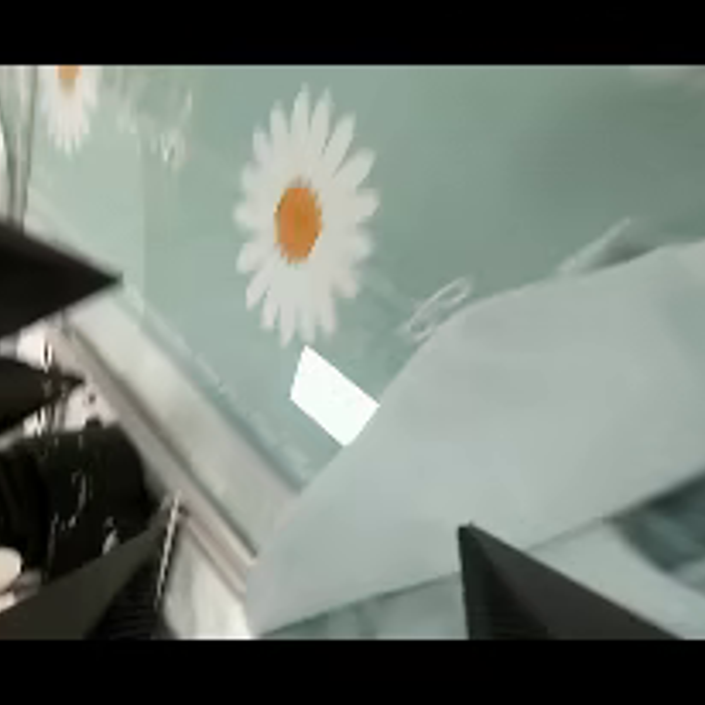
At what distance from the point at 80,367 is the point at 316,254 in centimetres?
32.5

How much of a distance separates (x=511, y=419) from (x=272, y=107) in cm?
23.0

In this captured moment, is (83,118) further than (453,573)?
Yes

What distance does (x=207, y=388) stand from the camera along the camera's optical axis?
1.698 ft

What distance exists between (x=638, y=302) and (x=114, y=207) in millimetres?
436

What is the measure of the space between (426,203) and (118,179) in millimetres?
313

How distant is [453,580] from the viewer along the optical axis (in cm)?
33.1

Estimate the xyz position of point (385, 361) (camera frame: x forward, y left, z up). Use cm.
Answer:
(38.6, -1.6, -0.4)

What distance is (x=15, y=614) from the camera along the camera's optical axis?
0.14 m

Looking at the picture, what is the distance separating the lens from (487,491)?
31.4cm

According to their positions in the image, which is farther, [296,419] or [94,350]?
[94,350]

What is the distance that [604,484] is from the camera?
0.932ft

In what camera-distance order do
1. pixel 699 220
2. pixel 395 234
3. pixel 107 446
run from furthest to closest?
pixel 107 446 > pixel 395 234 > pixel 699 220

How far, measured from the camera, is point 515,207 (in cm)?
32.1

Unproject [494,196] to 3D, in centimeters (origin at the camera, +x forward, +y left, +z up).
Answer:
(32.8, -5.8, 6.3)

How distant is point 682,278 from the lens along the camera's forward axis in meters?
0.26

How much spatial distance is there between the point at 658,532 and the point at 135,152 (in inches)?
17.08

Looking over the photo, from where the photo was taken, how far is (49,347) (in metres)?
0.69

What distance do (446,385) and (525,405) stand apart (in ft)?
0.12

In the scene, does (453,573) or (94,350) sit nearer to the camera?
(453,573)

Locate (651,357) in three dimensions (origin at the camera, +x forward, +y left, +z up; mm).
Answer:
(266, -99, -2)

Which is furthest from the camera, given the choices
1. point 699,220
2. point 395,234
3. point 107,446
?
point 107,446

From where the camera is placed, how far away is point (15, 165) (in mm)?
742
